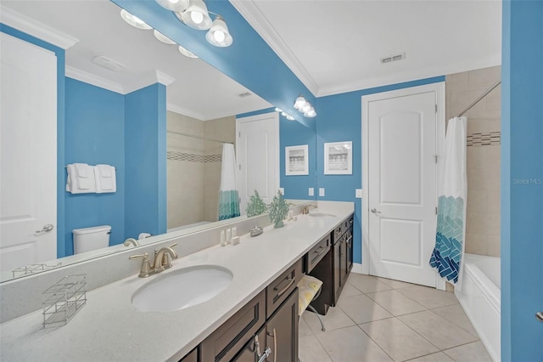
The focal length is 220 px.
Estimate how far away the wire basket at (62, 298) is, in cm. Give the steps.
Endpoints: (64, 276), (64, 324)
Actual size ~ 16.6 cm
Size in the image = 324 - 276 = 48 px
Depth = focal length * actual size / size in the image = 220 * 16.6 / 48 = 76.1 cm
